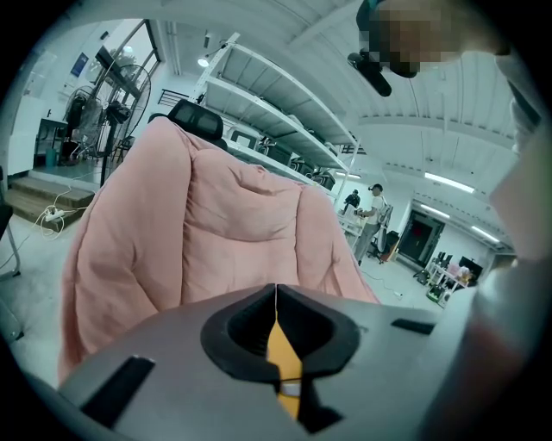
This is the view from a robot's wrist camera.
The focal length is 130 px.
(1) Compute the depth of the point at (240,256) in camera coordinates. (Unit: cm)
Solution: 32.6
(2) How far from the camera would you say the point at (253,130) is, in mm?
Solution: 1109
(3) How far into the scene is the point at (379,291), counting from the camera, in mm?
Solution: 1597
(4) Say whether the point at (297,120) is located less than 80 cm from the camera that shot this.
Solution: no
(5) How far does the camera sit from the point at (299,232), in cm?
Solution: 46.0
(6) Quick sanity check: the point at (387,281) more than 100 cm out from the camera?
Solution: yes
